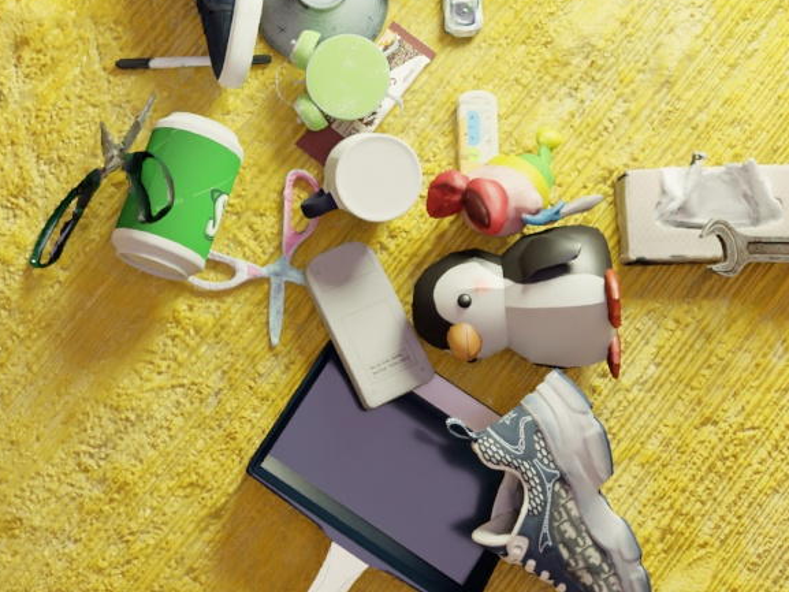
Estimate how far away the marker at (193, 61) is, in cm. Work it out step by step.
Edges: (114, 64), (272, 59)
Physical size parallel to the image plane ~ 15.4 cm
Size in pixels = sqrt((272 - 114)**2 + (64 - 59)**2) = 158 px
Focal length ~ 1250 px
Depth = focal length * physical size / size in pixels = 1250 * 15.4 / 158 = 121.8 cm
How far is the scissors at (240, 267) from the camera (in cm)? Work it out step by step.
Edges: (302, 169), (208, 291)
Physical size parallel to the image plane ~ 14.7 cm
Size in pixels = sqrt((302 - 208)**2 + (291 - 169)**2) = 154 px
Depth = focal length * physical size / size in pixels = 1250 * 14.7 / 154 = 119.3 cm
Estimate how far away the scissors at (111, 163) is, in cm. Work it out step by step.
Edges: (28, 259), (175, 198)
Physical size parallel to the image plane ~ 14.4 cm
Size in pixels = sqrt((175 - 28)**2 + (259 - 198)**2) = 159 px
Depth = focal length * physical size / size in pixels = 1250 * 14.4 / 159 = 113.2 cm
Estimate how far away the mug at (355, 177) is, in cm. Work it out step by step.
Edges: (303, 201), (416, 201)
Physical size parallel to the image plane ~ 10.5 cm
Size in pixels = 416 - 303 = 113 px
Depth = focal length * physical size / size in pixels = 1250 * 10.5 / 113 = 116.2 cm
